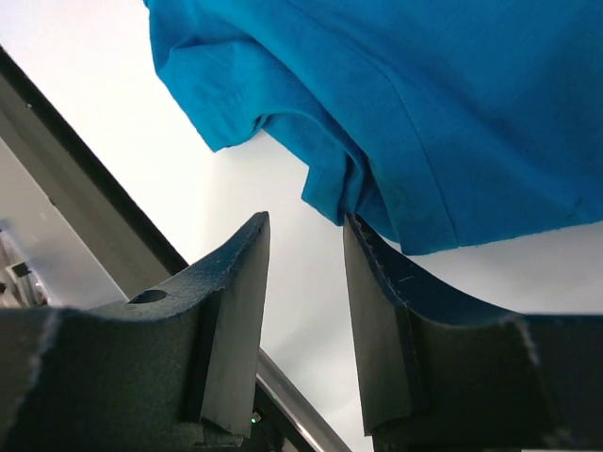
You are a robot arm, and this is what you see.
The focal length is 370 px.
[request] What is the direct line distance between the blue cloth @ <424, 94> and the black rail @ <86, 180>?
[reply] 0.371 metres.
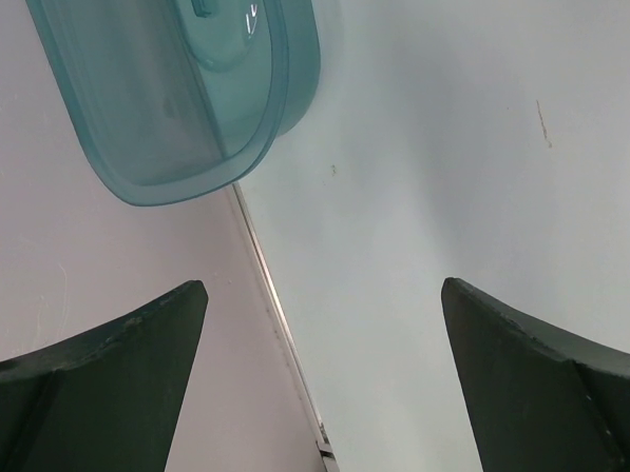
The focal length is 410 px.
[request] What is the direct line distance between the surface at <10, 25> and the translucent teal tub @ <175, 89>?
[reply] 0.130 metres.
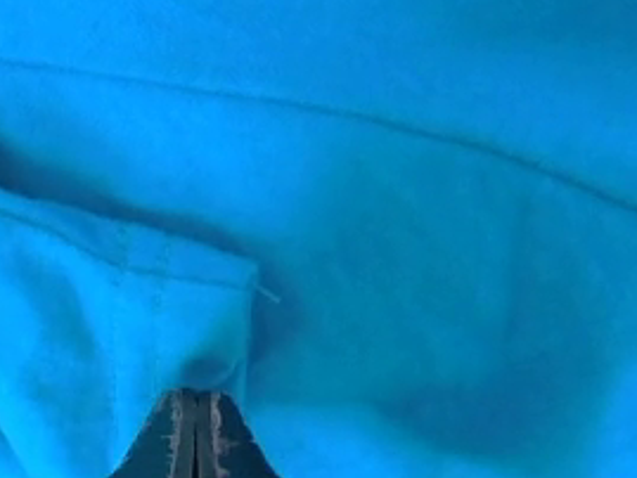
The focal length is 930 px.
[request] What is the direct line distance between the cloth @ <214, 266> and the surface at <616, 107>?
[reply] 0.062 metres.
